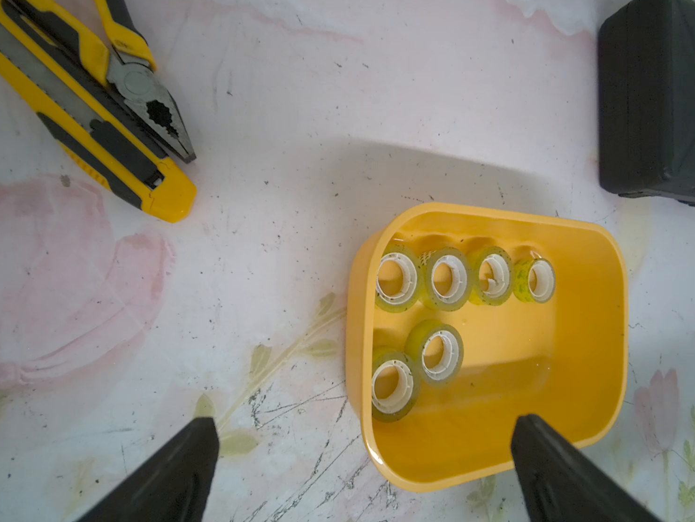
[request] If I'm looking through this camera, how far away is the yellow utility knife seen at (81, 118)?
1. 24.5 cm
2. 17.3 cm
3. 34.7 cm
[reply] 2.
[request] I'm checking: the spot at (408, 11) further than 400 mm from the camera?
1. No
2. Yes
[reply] 1.
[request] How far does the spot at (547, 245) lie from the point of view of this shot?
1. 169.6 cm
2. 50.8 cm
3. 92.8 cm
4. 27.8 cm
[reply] 4.
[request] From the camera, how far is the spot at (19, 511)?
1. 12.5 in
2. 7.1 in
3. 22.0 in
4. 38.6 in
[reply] 2.
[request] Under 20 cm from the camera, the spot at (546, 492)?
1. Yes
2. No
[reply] 1.
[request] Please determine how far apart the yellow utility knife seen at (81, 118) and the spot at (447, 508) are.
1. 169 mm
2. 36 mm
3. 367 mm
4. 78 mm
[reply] 3.
